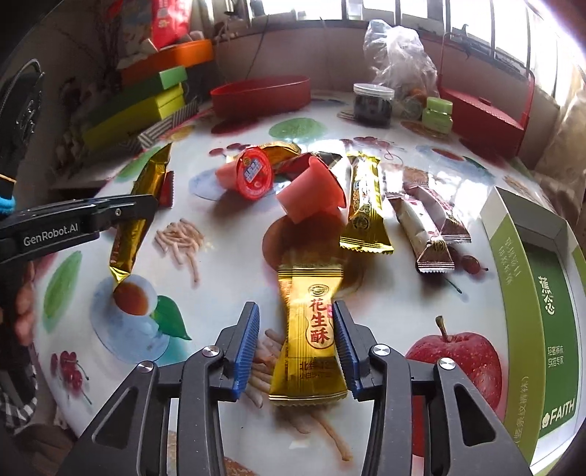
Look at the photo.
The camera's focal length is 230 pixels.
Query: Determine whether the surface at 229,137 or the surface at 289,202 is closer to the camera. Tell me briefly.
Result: The surface at 289,202.
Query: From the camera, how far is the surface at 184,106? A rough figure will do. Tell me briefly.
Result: Roughly 43 cm.
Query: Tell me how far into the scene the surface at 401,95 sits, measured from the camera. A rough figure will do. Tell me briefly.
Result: The surface at 401,95 sits about 32 cm away.
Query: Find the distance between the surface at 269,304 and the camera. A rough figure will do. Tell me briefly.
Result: It's about 14 cm away.
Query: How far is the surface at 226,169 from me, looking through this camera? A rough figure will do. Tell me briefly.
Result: 18 cm, roughly.
